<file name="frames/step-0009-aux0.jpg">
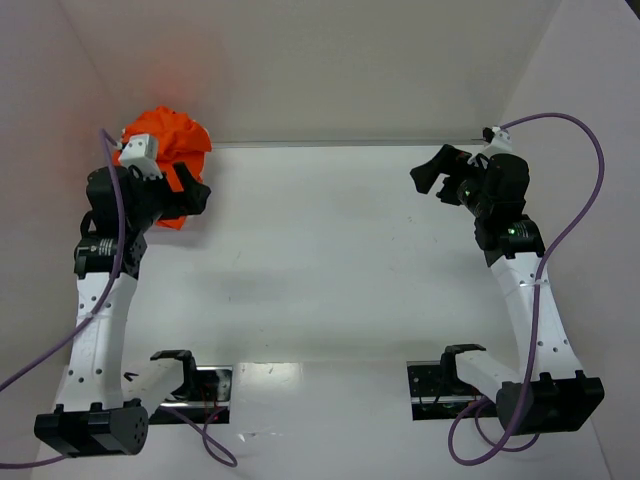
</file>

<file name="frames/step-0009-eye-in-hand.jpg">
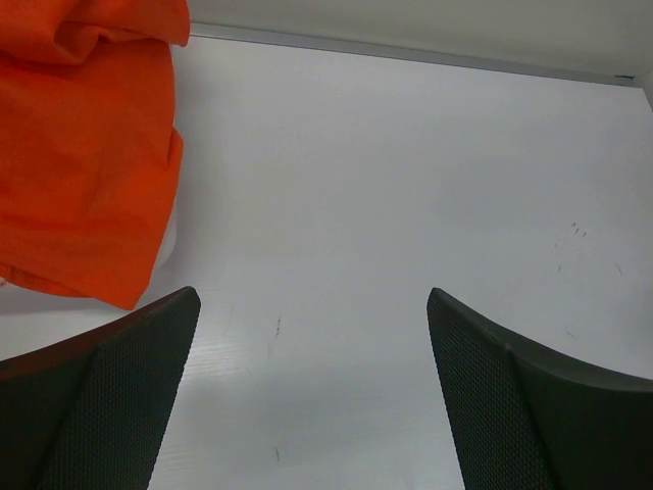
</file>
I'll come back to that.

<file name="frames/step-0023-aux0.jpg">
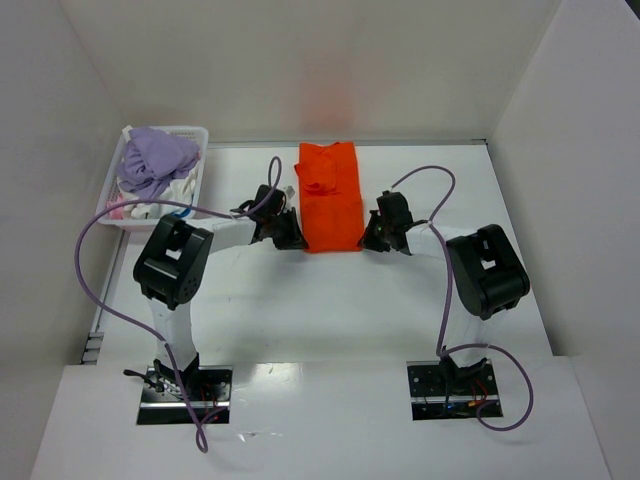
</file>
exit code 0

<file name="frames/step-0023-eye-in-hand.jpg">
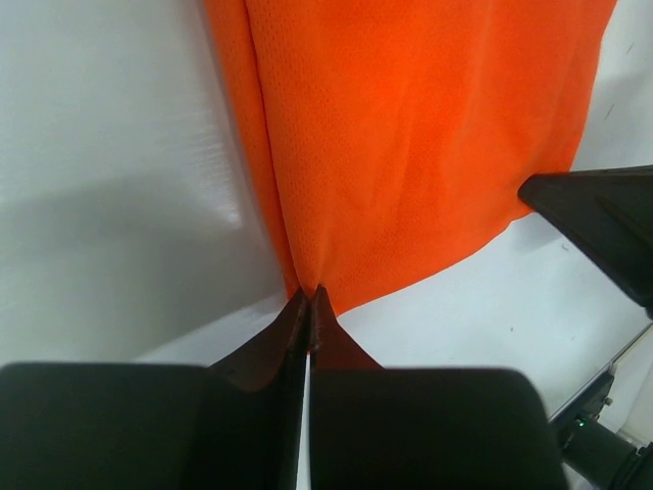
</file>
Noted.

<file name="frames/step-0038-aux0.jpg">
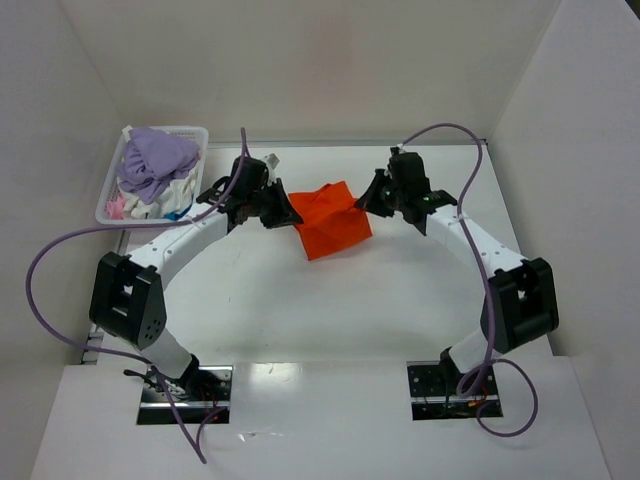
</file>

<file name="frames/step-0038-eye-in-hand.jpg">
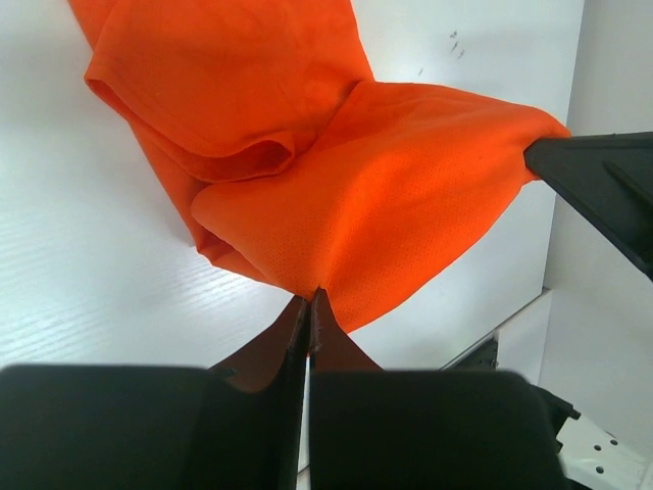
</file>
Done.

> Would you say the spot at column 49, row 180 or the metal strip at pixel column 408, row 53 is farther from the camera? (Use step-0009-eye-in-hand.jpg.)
metal strip at pixel column 408, row 53
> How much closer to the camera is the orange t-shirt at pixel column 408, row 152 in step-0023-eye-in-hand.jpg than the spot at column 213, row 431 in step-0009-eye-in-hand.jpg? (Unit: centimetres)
24.3
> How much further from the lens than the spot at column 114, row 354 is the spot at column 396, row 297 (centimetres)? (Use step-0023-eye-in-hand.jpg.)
7.4
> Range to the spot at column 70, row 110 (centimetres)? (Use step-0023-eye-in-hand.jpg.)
9.5
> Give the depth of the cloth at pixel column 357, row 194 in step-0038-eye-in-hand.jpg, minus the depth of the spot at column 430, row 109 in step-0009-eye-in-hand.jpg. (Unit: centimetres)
-45.4
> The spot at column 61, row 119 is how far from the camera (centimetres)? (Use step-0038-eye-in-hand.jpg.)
21.3
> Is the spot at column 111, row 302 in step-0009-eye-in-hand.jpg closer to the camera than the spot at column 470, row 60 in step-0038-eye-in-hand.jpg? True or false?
true
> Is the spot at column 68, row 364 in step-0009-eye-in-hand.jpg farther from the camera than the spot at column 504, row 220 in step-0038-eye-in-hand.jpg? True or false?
false
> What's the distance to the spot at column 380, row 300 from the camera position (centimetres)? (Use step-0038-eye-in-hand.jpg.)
16.5
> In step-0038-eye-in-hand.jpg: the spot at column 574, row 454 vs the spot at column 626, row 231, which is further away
spot at column 574, row 454
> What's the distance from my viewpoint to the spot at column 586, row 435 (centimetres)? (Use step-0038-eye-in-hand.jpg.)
44.5
